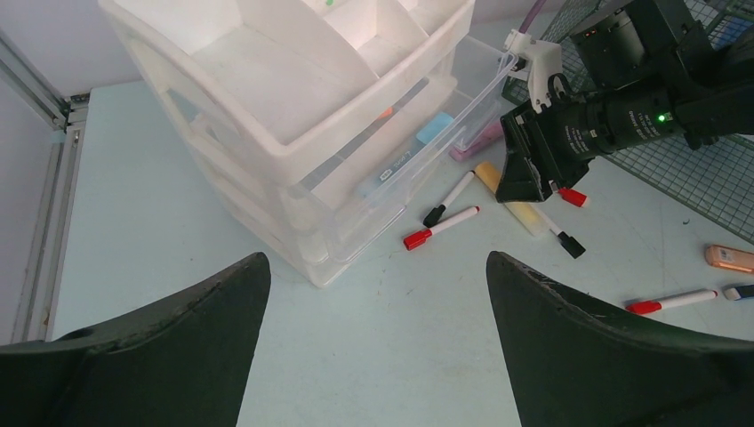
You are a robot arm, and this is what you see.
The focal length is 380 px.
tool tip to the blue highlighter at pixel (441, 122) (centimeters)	22.6
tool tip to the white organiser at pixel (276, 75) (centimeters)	21.2
